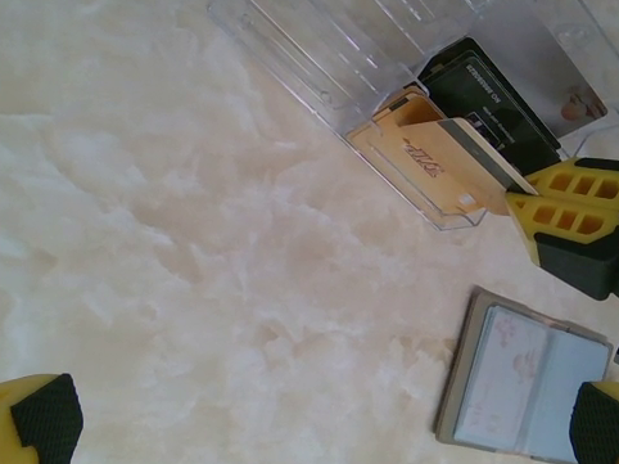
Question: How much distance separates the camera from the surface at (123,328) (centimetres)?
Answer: 25.7

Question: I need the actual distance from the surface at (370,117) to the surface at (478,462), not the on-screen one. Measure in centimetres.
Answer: 25.6

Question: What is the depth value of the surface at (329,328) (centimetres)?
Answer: 30.6

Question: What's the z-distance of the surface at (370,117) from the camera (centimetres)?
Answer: 29.0

